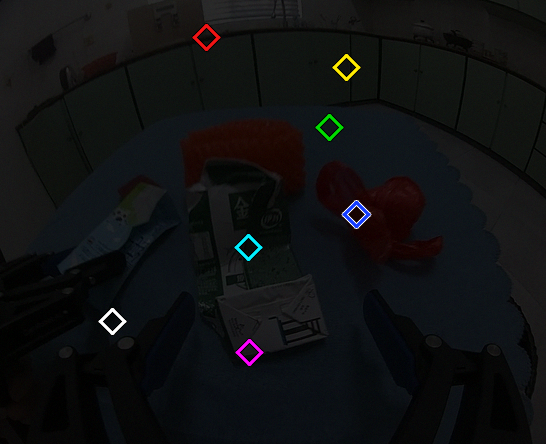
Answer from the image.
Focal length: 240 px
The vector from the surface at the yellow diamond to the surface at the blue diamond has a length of 87.0 in.
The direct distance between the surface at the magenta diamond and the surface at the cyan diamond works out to 2.8 in.
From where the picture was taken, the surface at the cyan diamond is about 6.2 in away.
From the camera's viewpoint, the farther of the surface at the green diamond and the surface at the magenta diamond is the surface at the green diamond.
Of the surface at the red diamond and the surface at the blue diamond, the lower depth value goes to the surface at the blue diamond.
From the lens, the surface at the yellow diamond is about 69.0 in away.
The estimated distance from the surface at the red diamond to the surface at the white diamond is 66.1 in.
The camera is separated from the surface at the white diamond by 5.4 in.
